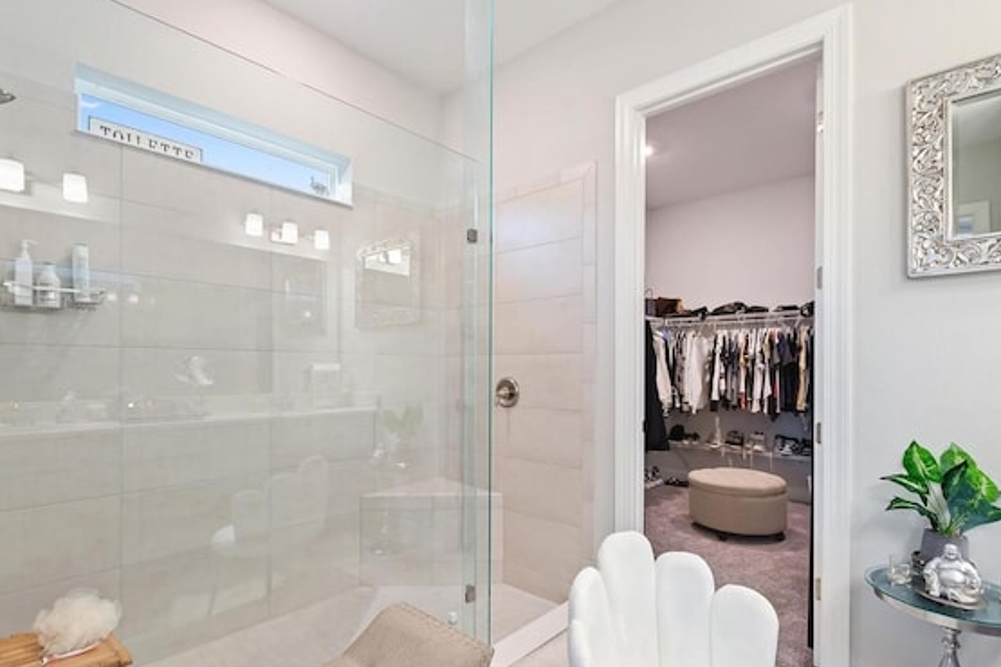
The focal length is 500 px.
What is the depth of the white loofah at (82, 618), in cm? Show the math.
Edge pixels: (37, 641), (117, 601)
Real size ≈ 22.8 cm
Size in pixels = √((117 - 37)² + (641 - 601)²) = 89 px
Distance from the camera = focal length × real size / size in pixels = 500 × 22.8 / 89 = 128.1 cm
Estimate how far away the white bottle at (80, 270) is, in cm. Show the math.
Edge pixels: (79, 244), (82, 303)
Real size ≈ 20.6 cm
Size in pixels = √((82 - 79)² + (303 - 244)²) = 59 px
Distance from the camera = focal length × real size / size in pixels = 500 × 20.6 / 59 = 174.6 cm
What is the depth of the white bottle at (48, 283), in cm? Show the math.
Edge pixels: (47, 263), (50, 309)
Real size ≈ 15.1 cm
Size in pixels = √((50 - 47)² + (309 - 263)²) = 46 px
Distance from the camera = focal length × real size / size in pixels = 500 × 15.1 / 46 = 164.1 cm
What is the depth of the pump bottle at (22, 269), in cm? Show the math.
Edge pixels: (22, 239), (22, 306)
Real size ≈ 21.5 cm
Size in pixels = 306 - 239 = 67 px
Distance from the camera = focal length × real size / size in pixels = 500 × 21.5 / 67 = 160.4 cm
